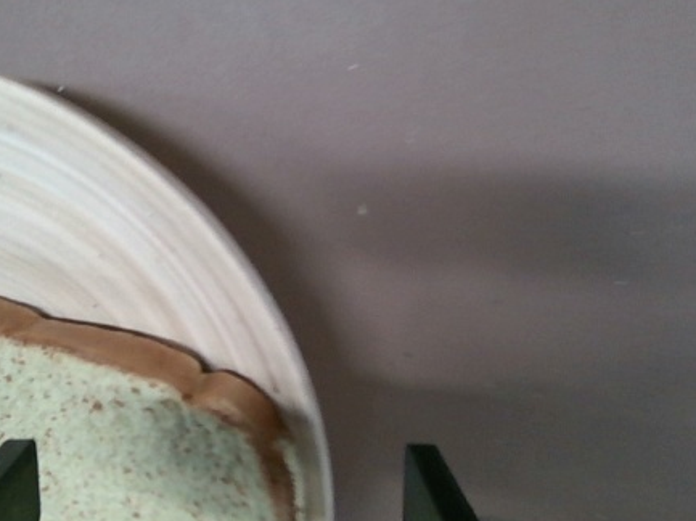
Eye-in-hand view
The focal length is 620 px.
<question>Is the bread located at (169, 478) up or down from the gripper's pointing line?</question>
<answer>down</answer>
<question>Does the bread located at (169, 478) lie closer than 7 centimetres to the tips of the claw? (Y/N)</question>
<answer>Y</answer>
